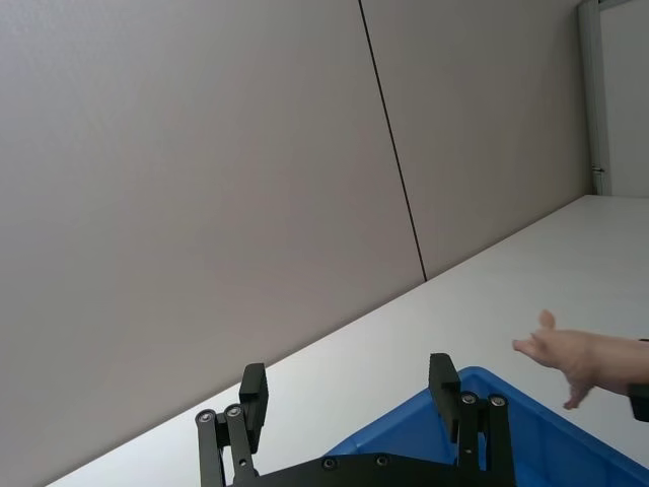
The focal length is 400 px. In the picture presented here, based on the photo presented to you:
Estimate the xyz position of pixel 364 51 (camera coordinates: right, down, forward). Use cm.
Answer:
(5.2, -25.4, 54.4)

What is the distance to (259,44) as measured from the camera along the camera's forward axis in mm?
481

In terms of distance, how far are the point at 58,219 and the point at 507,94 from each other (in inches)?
26.46

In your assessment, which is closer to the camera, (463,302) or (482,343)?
(482,343)

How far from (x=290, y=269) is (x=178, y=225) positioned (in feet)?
0.507

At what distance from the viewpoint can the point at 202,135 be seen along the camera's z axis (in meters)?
0.464

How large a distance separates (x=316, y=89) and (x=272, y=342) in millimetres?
341

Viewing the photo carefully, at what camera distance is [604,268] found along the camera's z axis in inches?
21.55

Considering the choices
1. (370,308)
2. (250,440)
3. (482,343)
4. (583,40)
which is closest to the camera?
(250,440)

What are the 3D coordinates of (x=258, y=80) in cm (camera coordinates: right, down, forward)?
(-8.3, -19.1, 48.5)

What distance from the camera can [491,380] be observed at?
31.3 centimetres

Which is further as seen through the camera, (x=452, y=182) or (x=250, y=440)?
(x=452, y=182)

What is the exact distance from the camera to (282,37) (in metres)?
0.492

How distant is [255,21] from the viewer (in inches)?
18.74

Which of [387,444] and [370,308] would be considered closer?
[387,444]

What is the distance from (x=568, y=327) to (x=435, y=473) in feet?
1.384

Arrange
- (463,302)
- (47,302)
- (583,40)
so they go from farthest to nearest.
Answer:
(583,40) → (463,302) → (47,302)

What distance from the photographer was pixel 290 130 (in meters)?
0.511

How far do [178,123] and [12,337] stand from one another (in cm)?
28.0

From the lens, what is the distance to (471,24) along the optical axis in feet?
2.007

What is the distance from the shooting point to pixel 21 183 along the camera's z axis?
0.390m

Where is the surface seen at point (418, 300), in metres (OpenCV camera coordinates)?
(0.137, 0.094, 0.596)

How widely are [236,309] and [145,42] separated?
0.325 meters
